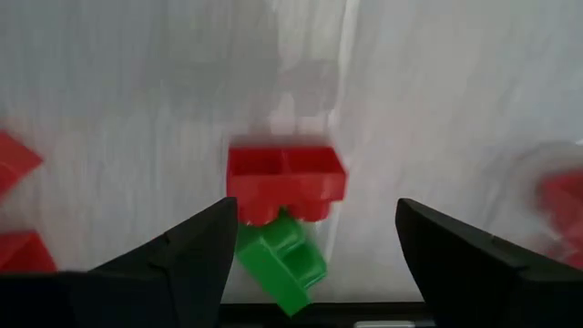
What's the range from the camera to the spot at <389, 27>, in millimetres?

About 164 mm from the camera.

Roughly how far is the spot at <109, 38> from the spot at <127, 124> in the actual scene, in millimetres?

Straight line: 45 mm.

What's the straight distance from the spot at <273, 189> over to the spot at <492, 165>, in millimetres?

Looks like 161 mm.

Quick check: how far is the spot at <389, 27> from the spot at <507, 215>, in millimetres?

Just about 176 mm.

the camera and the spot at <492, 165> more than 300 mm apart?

no

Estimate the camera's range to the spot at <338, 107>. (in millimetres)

178 mm or so.

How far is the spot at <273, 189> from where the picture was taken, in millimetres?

I'd estimate 160 mm.

